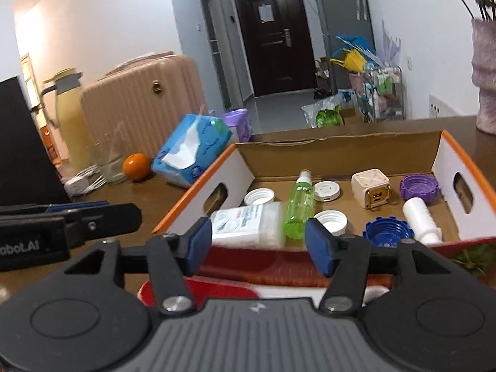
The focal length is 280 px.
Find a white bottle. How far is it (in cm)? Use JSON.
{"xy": [420, 220], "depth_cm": 24.6}
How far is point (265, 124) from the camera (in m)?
3.391
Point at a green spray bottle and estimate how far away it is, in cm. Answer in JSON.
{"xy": [299, 206], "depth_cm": 31.9}
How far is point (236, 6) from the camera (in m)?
4.319
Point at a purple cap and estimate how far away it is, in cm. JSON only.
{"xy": [419, 186], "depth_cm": 30.8}
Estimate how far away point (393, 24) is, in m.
1.769
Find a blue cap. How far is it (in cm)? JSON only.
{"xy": [387, 230], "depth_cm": 27.0}
